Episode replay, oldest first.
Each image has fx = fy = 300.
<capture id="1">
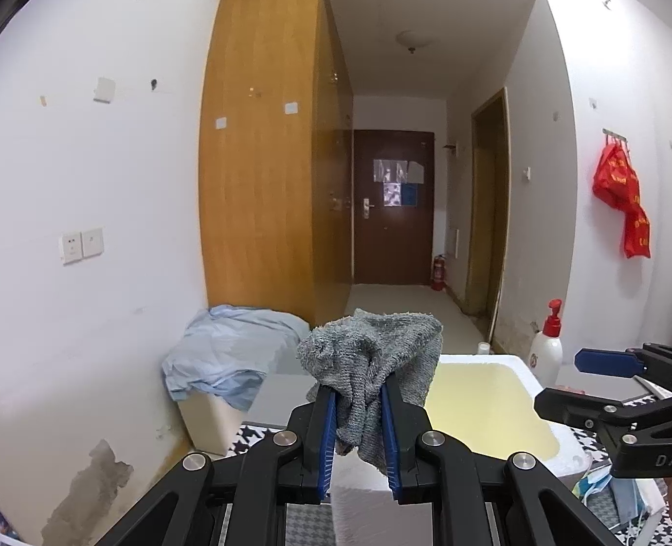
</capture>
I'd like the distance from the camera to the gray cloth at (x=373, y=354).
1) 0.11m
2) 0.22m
1
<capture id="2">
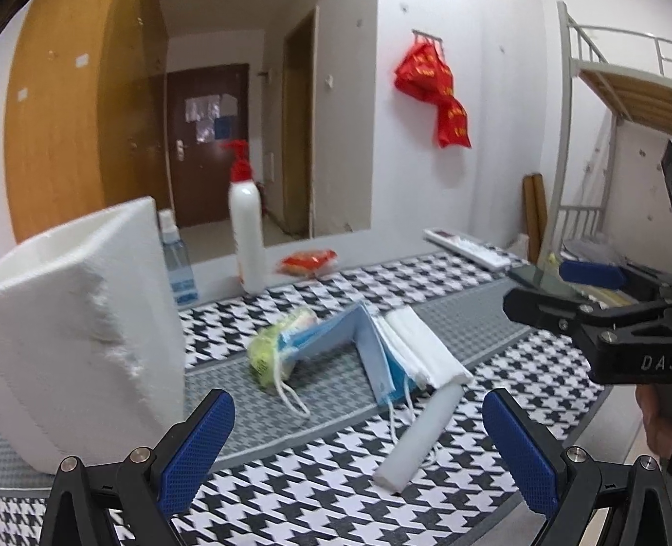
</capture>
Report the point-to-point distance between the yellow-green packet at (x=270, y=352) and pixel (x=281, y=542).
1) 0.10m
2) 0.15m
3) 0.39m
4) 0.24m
2
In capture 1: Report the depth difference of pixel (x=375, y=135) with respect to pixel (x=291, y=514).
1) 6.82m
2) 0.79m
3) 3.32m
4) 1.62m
3
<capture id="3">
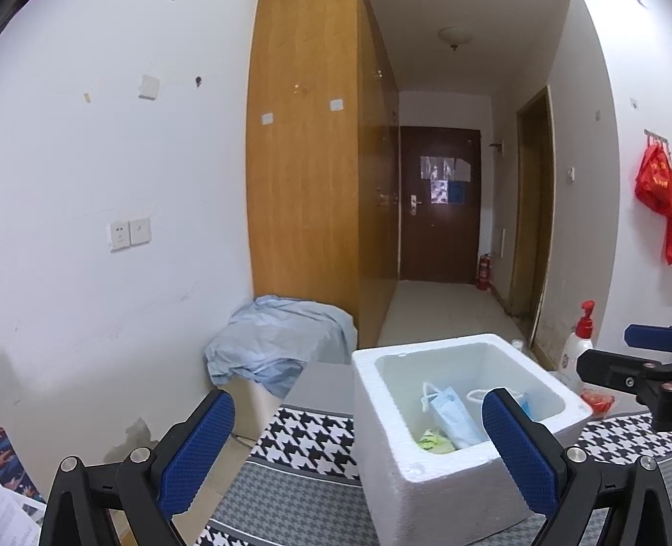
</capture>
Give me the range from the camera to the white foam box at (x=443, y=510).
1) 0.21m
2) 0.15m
2
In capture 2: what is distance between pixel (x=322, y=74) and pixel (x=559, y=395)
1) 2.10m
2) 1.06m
1
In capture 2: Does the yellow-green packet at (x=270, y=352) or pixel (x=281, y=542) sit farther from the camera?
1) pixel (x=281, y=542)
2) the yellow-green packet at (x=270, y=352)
2
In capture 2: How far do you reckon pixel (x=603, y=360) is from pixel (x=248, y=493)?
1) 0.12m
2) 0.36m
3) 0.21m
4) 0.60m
3
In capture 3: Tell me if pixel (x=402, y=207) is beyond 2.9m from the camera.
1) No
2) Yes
2
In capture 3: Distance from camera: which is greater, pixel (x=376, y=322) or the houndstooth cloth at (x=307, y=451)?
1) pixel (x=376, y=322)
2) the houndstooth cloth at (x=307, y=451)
1
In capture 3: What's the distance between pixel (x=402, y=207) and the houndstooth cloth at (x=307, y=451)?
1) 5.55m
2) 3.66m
2
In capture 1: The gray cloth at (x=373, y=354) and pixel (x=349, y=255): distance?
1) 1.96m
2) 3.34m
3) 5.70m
2
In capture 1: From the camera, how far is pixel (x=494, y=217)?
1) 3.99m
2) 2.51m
2
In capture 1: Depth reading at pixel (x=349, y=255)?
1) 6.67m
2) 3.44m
2
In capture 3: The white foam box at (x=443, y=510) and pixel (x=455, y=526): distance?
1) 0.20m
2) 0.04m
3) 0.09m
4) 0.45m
2
